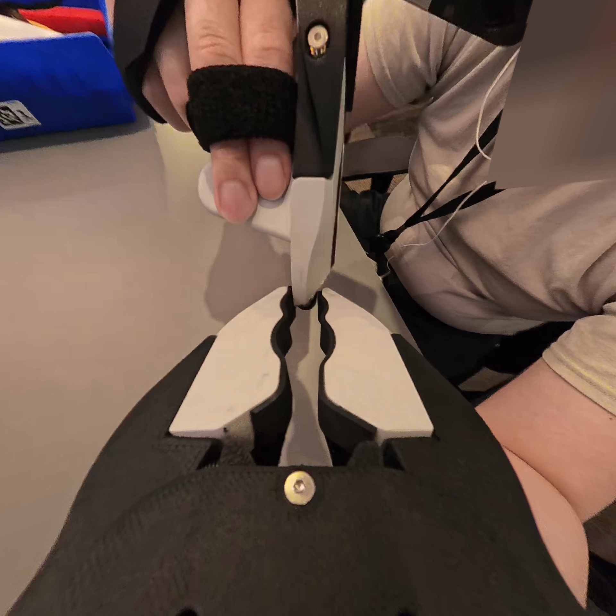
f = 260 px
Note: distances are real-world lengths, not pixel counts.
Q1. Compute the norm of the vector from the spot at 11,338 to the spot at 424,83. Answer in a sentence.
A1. As the crow flies, the spot at 11,338 to the spot at 424,83 is 52.8 cm.

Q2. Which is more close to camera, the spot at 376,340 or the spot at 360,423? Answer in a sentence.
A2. Comparing how far the spot at 376,340 and the spot at 360,423 are from the camera, the nearer is the spot at 360,423.

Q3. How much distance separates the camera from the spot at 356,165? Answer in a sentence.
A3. The distance between the lens and the spot at 356,165 is 54.4 cm.

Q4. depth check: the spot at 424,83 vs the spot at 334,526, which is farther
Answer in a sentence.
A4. Of the spot at 424,83 and the spot at 334,526, the more remote from the camera is the spot at 424,83.

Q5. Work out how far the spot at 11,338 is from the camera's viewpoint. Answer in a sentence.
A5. From where the picture was taken, the spot at 11,338 is about 26.6 cm away.

